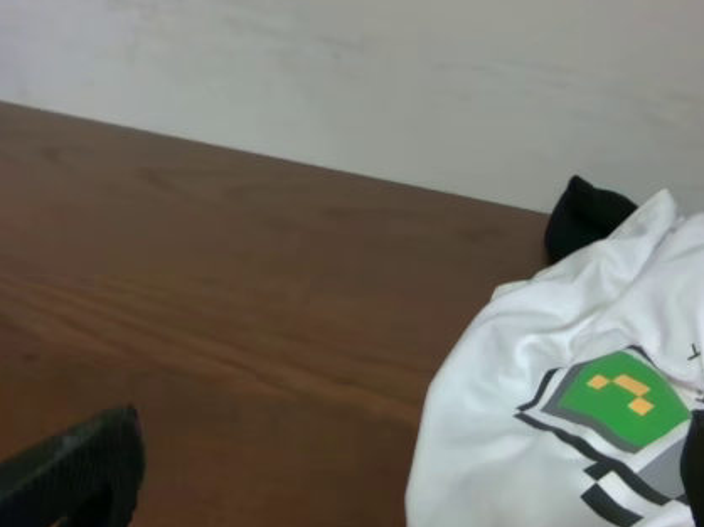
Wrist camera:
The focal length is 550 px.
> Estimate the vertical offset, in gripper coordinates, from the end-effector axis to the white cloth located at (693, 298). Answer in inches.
down by 3.9 in
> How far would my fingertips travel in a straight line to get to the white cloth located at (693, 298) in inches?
12.0 in
